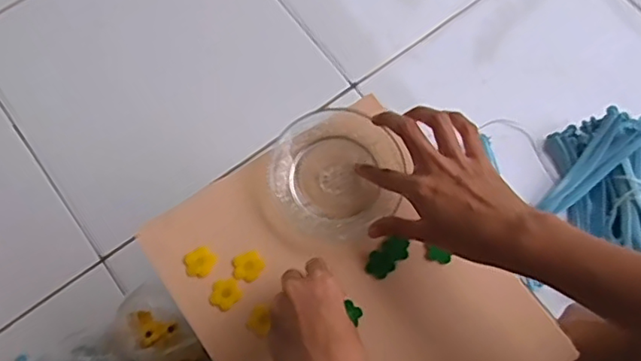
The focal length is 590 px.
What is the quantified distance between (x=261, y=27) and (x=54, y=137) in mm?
309

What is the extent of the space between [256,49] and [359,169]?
1.234 ft

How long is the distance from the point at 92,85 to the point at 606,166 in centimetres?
66.6

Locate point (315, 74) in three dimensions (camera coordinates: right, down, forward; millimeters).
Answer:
(-7, -143, 800)

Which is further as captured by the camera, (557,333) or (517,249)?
(557,333)

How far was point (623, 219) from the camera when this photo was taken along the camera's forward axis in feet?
2.308

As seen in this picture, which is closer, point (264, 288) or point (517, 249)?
point (517, 249)

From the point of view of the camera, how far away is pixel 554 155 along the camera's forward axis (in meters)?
0.761

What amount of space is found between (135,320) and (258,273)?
0.264 m

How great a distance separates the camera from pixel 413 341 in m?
0.472

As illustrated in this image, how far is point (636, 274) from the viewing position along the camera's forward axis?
0.341 meters

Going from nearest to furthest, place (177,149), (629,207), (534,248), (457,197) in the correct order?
1. (534,248)
2. (457,197)
3. (629,207)
4. (177,149)

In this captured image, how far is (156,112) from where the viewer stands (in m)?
0.810

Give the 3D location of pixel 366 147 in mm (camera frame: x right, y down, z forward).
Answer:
(39, -28, 509)

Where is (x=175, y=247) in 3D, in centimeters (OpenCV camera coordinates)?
(-12.0, 5.5, 48.9)

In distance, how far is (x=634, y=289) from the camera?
339 mm

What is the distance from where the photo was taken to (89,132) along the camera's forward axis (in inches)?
30.97

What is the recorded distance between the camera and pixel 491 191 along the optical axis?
41.7 cm

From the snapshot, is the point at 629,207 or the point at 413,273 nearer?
the point at 413,273

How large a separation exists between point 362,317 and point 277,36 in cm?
46.1

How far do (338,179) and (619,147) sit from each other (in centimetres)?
39.8

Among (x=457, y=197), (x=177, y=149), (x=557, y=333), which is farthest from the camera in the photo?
(x=177, y=149)

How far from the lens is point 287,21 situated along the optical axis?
809mm
